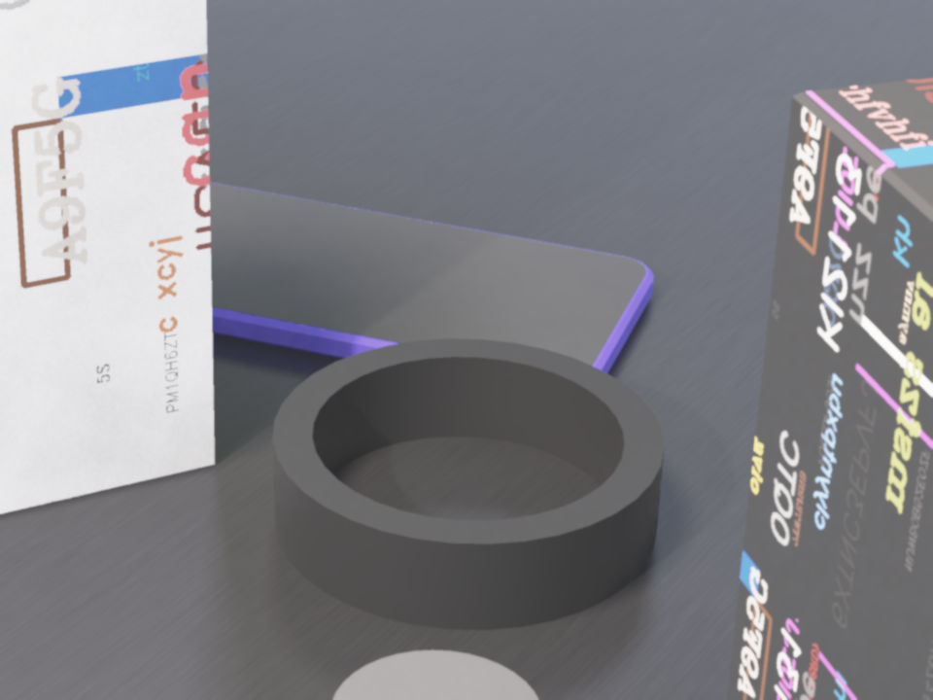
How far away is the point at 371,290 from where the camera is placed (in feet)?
2.28

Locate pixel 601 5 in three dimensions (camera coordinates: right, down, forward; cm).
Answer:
(5.0, -12.8, 91.3)

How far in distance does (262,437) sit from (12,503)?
0.07 meters

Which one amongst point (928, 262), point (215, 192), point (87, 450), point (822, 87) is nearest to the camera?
point (928, 262)

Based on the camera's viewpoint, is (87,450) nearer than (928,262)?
No

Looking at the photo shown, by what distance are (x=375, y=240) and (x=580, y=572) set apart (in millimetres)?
181

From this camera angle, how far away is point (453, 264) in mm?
710

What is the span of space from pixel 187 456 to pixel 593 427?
0.10 metres

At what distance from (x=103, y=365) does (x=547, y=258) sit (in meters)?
0.17

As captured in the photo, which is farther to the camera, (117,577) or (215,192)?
(215,192)

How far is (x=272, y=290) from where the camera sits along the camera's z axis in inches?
27.27

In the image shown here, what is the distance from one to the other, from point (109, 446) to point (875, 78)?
1.193 feet

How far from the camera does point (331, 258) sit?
71.1 centimetres

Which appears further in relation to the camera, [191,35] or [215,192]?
[215,192]

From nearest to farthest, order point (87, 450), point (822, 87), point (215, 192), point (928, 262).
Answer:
point (928, 262) < point (87, 450) < point (215, 192) < point (822, 87)

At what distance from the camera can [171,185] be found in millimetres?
582

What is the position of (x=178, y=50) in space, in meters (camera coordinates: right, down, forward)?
(-0.066, -0.069, 0.567)

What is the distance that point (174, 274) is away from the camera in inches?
23.40

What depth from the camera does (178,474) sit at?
2.042 feet

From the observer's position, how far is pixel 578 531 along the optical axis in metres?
0.56

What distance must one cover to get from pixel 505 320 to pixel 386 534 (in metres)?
0.14

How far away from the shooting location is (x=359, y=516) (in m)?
0.56

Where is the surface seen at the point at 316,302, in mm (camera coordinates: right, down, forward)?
(-42, -13, 687)
